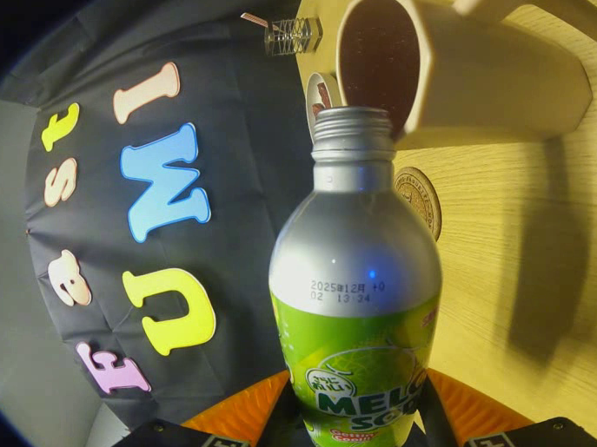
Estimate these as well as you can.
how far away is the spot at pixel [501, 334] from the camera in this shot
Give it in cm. Close to 19.6 centimeters.
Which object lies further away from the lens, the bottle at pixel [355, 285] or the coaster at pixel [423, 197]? My answer is the coaster.
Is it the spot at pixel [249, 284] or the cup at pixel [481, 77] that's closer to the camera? It looks like the cup at pixel [481, 77] is nearer.
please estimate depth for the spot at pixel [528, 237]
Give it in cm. The spot at pixel [528, 237] sits about 15.6 centimeters away.
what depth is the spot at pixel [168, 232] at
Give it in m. I'd estimate 0.784 meters.
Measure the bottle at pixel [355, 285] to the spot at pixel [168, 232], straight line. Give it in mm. It comes to 814 millimeters.
